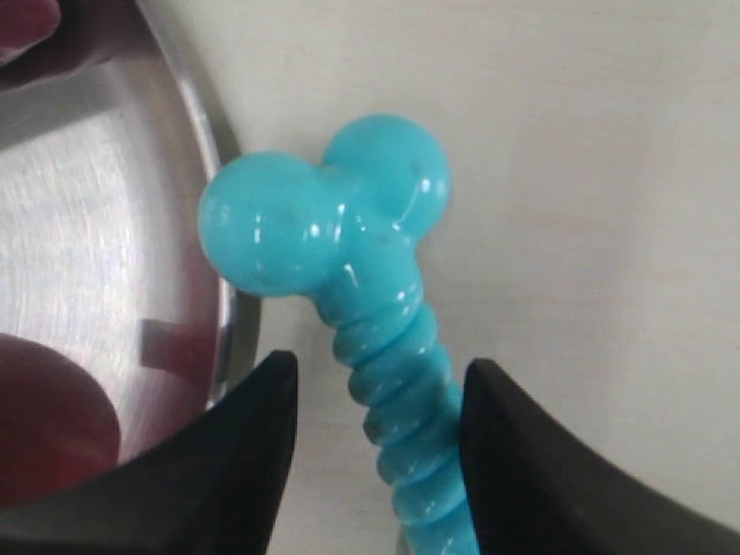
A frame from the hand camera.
Query: What depth does the camera see the surface at (458, 183) at (cm)? Format: JSON
Result: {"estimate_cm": 15.7}
Query: Need depth of the bone at (348, 231) from the camera. (Unit: cm) Format: JSON
Result: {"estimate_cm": 12.0}
Query: In this image, which is closer: the surface at (319, 133) or the surface at (534, 433)? Format: JSON
Result: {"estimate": "surface at (534, 433)"}
Query: Would you say the surface at (332, 242) or the surface at (713, 360) is farther from the camera? Format: JSON
Result: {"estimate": "surface at (713, 360)"}
Query: what depth is the surface at (683, 348) at
(Unit: cm) Format: JSON
Result: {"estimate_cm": 16.3}
Query: Need depth of the surface at (727, 352) from the camera. (Unit: cm) Format: JSON
Result: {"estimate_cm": 16.4}
Query: dist the surface at (332, 242) to the bone at (348, 231) (cm)? Format: JSON
Result: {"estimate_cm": 0.5}
